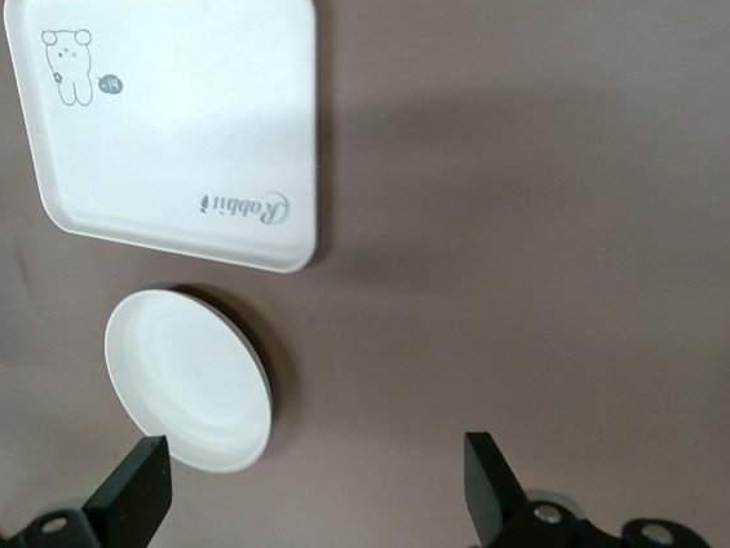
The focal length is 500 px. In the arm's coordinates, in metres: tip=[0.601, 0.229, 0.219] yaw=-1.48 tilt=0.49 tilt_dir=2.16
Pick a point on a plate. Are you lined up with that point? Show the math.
Plate: pixel (187, 378)
Going straight down, the gripper lands at: (463, 248)
Gap right in the picture ~ -0.269 m
Gap up in the picture ~ -0.173 m
Picture right, in the arm's axes = (cos(yaw), sin(yaw)) = (cos(-1.48), sin(-1.48)) = (0.091, -0.996)
Picture up, in the arm's axes = (-sin(yaw), cos(yaw)) = (0.996, 0.091)
Move = gap right * picture right + gap up * picture up = -0.269 * (0.091, -0.996) + (-0.173) * (0.996, 0.091) = (-0.197, 0.252) m
New position = tip + move = (0.601, 0.229) + (-0.197, 0.252) = (0.404, 0.481) m
Distance to move = sqrt((-0.197)**2 + 0.252**2) = 0.320 m
Lined up (within 0.02 m)? 0.320 >= 0.02, so no
